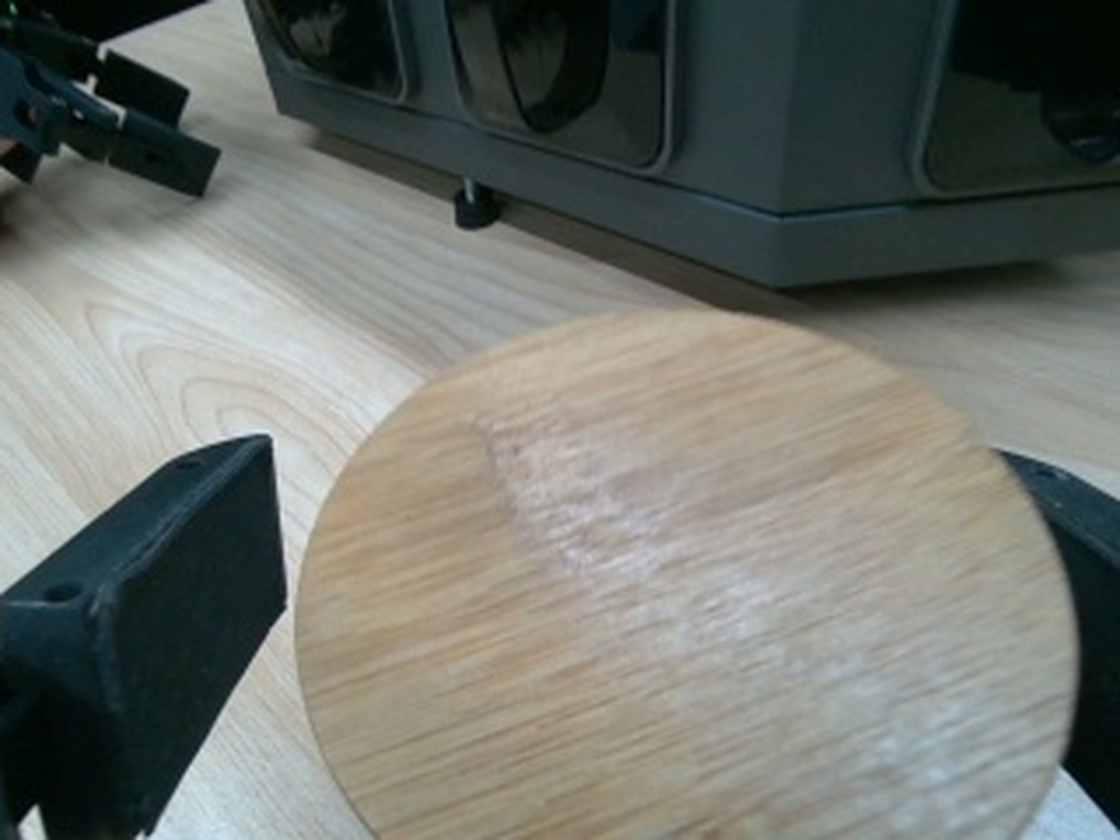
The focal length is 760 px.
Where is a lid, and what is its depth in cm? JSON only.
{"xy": [687, 579], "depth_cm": 6.8}
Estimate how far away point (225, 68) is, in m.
0.457
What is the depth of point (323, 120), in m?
0.319
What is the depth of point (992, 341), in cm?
20.6
